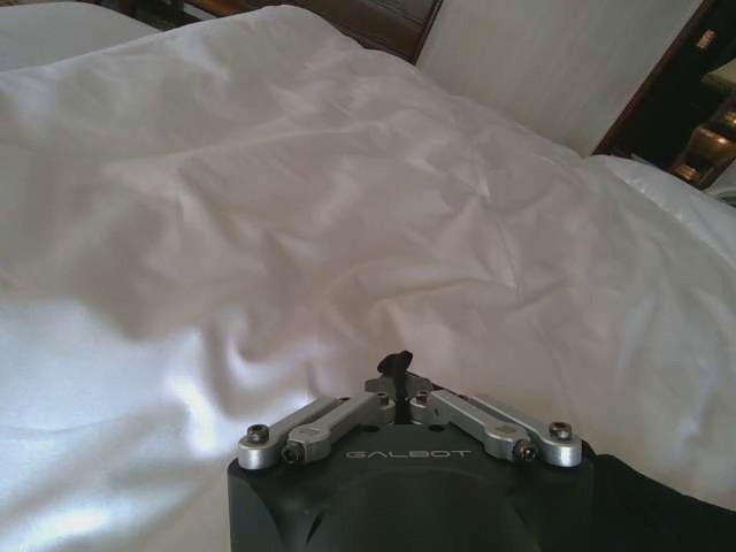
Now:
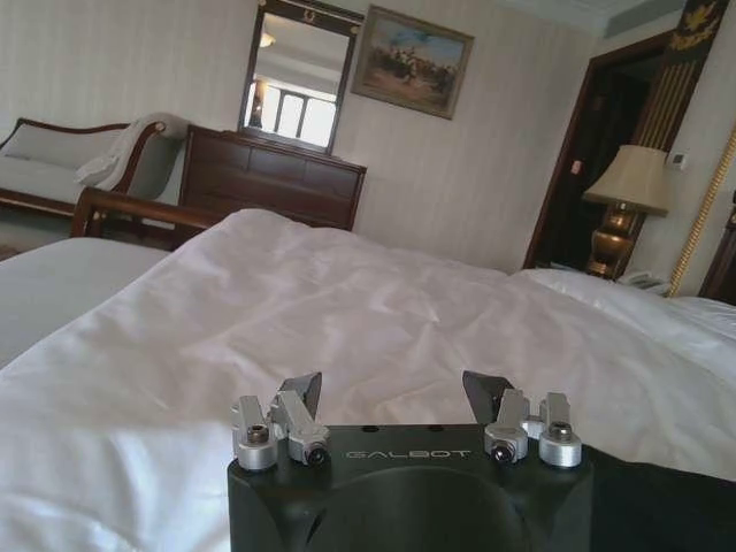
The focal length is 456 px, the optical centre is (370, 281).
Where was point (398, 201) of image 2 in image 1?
[475, 42]
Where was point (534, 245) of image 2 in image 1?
[618, 126]
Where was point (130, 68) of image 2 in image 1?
out of view
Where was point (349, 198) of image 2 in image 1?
[420, 26]
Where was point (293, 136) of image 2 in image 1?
out of view
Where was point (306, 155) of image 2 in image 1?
out of view
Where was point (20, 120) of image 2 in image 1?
out of view
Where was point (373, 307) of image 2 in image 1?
[410, 161]
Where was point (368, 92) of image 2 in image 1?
out of view
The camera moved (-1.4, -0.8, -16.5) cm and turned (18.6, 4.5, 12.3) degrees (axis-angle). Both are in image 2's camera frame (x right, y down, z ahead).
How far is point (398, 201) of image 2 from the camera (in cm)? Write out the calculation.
In image 1: (475, 42)
Lens distortion: small
Corrected for the turn = (475, 42) rotated by (-18.6, -4.5, -12.3) degrees = (397, 198)
Parallax in y = 198 - 201 = -3 px, too small to triangulate
Depth: about 360.1 cm
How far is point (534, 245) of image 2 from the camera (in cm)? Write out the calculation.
In image 1: (618, 126)
Lens distortion: small
Corrected for the turn = (618, 126) rotated by (-18.6, -4.5, -12.3) degrees = (539, 241)
Parallax in x = 539 - 534 = 5 px, too small to triangulate
Depth: about 375.4 cm
